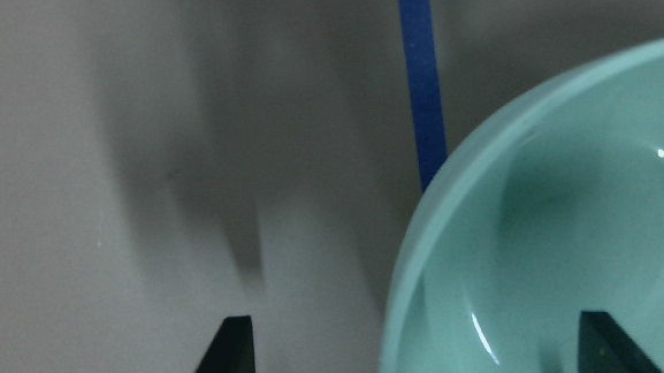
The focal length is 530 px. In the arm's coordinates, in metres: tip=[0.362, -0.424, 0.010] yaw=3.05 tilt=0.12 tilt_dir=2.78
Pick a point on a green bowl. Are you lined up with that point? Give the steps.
Green bowl: pixel (589, 198)
Spot straight below the gripper: (407, 311)
Gap right in the image ~ 0.061 m
Gap up in the image ~ 0.034 m
Image right, in the arm's axes = (cos(yaw), sin(yaw)) = (cos(3.05), sin(3.05)) = (-0.996, 0.091)
Image up, in the arm's axes = (-sin(yaw), cos(yaw)) = (-0.091, -0.996)
Move = gap right * image right + gap up * image up = 0.061 * (-0.996, 0.091) + 0.034 * (-0.091, -0.996) = (-0.064, -0.028) m
Target = tip + move = (0.362, -0.424) + (-0.064, -0.028) = (0.298, -0.452) m
Length of the move = sqrt((-0.064)**2 + (-0.028)**2) = 0.070 m
Lined up (within 0.02 m)? 0.070 >= 0.02, so no
